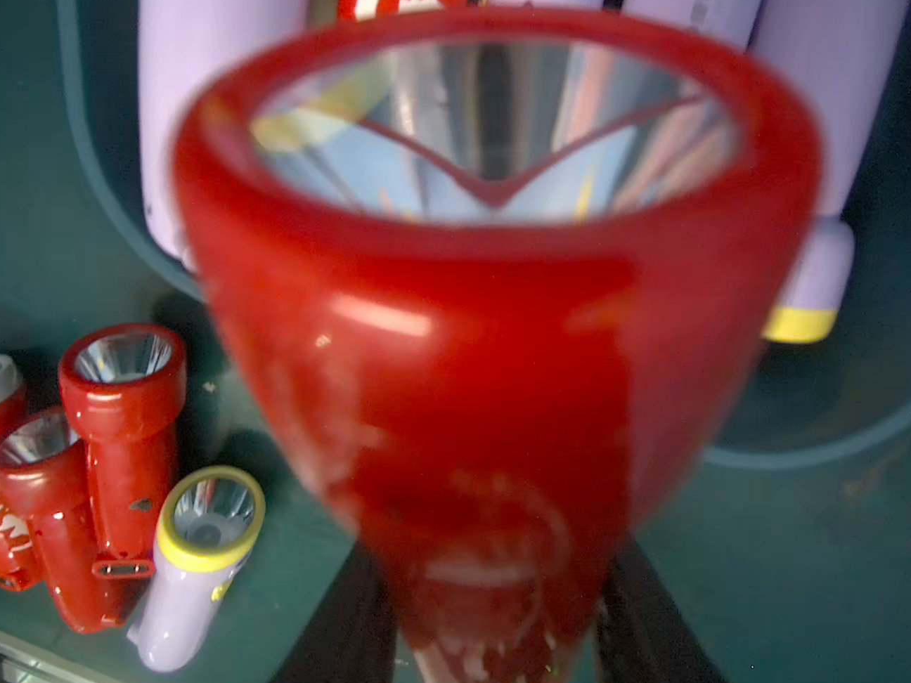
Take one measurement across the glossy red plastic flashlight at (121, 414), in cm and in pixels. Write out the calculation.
Actual span ≈ 12.3 cm
Opposite edges: (121, 324), (121, 577)
Span in the image = 577 - 324 = 253 px
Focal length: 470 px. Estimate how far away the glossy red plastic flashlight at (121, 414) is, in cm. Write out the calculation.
Distance = focal length × actual span / span in the image = 470 × 12.3 / 253 = 22.8 cm
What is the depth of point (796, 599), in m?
0.229
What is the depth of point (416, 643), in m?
0.068
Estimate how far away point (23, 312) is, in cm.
24.4
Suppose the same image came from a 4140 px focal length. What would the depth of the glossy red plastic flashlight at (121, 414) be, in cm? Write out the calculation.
Distance = focal length × actual span / span in the image = 4140 × 12.3 / 253 = 201.3 cm
